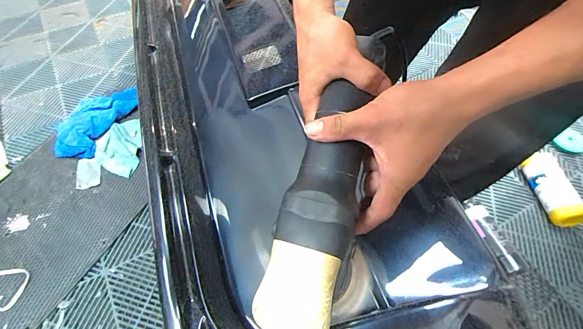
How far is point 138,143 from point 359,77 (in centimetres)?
85.6

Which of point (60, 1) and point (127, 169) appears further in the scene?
point (60, 1)

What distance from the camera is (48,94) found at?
1.061 m

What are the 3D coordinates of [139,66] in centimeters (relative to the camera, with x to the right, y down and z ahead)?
(-25.2, -16.1, 50.1)

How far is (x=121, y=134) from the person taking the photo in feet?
3.083

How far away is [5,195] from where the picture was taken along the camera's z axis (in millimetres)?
858

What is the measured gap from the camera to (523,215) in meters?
0.921

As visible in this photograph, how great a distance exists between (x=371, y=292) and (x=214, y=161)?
0.285 metres

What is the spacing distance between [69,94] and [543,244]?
60.59 inches

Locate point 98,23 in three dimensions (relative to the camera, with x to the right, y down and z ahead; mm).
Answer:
(-831, -606, 1289)

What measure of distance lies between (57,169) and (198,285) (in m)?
0.857

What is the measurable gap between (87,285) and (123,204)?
22.2 cm

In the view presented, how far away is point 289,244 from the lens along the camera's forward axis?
0.258 m

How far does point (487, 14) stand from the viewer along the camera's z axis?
0.399 metres

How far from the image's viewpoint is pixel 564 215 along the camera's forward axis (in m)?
0.881

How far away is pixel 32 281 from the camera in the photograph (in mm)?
735

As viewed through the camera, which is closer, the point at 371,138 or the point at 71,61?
the point at 371,138

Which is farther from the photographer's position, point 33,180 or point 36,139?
point 36,139

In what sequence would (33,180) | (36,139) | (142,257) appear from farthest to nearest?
(36,139) → (33,180) → (142,257)

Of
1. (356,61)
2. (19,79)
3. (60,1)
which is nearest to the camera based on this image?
(356,61)

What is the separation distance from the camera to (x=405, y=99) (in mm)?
253

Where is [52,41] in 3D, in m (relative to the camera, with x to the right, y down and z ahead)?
(-0.984, -0.505, 1.217)

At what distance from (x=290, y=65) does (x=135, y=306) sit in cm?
65.9
